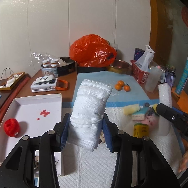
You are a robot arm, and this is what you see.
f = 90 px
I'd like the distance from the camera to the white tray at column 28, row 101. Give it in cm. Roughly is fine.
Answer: 32 centimetres
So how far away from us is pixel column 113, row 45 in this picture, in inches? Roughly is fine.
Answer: 25 inches
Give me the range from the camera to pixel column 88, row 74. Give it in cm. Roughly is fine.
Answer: 54 centimetres
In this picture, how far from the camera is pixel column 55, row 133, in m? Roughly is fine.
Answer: 0.07 metres
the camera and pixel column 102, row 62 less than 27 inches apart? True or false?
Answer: true
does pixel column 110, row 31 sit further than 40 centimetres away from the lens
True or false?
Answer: true
